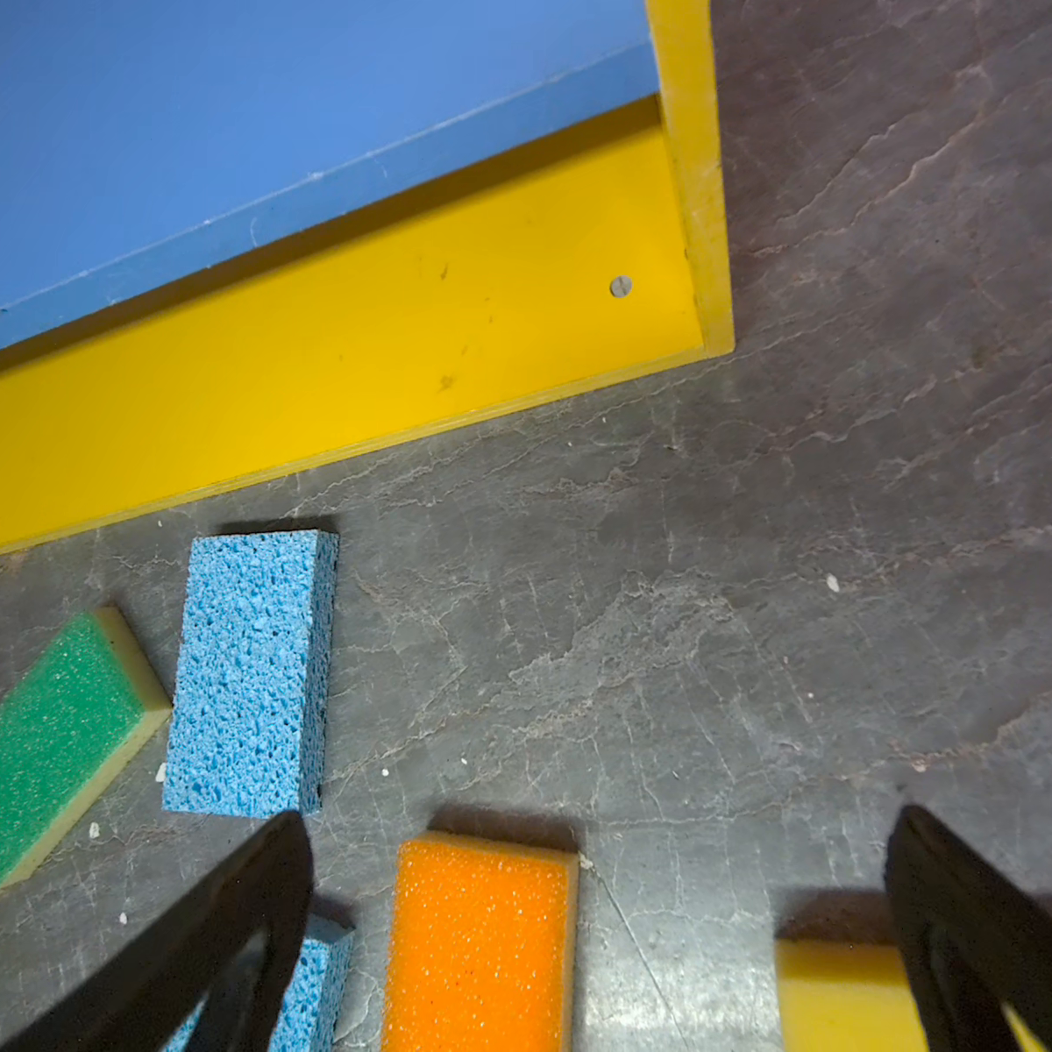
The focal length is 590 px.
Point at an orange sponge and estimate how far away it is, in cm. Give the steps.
Pixel: (486, 900)
Edge pixels: (391, 941), (572, 951)
Size in pixels = √((572 - 391)² + (951 - 941)²) = 181 px
Physical size ≈ 7.0 cm
Distance from the camera = focal length × physical size / size in pixels = 590 × 7.0 / 181 = 22.8 cm
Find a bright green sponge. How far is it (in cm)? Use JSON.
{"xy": [83, 710], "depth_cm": 28.9}
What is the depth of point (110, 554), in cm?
33.1
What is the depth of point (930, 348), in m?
0.231
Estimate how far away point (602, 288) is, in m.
0.261
